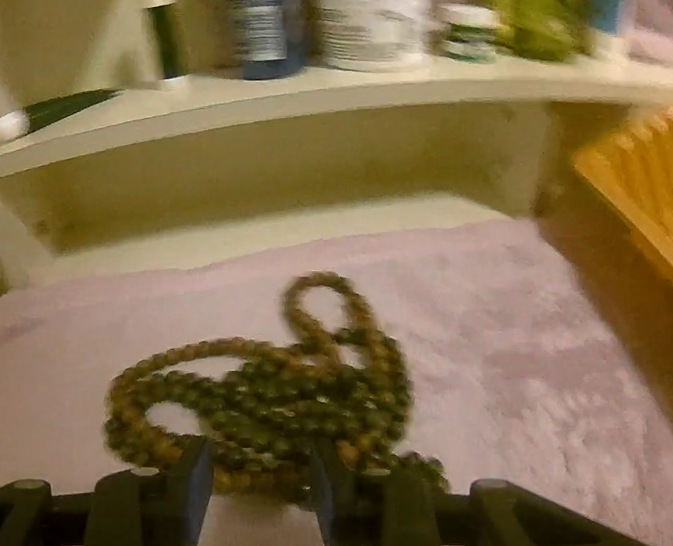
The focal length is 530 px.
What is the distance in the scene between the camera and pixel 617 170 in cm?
30.5

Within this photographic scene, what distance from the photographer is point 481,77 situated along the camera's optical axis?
11.09 inches

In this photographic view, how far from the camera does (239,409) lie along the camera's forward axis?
21.2cm

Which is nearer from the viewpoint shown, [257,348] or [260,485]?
[260,485]

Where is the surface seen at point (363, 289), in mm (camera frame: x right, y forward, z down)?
(14, 281, 9)

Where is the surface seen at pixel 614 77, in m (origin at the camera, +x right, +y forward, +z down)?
(0.189, 0.306, -0.133)

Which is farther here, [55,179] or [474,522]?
[55,179]

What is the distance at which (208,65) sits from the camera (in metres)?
0.322

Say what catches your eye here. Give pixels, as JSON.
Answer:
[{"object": "long brown bead necklace", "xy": [264, 387]}]

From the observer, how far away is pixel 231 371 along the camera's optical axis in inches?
9.26

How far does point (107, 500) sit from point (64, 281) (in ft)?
0.836

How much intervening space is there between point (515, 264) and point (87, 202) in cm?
30.0

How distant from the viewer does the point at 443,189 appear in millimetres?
385

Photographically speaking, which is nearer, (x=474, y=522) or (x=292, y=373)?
(x=474, y=522)

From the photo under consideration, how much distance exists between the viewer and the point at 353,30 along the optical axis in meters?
0.278

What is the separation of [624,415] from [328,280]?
0.544 feet

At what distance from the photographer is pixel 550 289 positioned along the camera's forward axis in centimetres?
27.6

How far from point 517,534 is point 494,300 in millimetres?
207
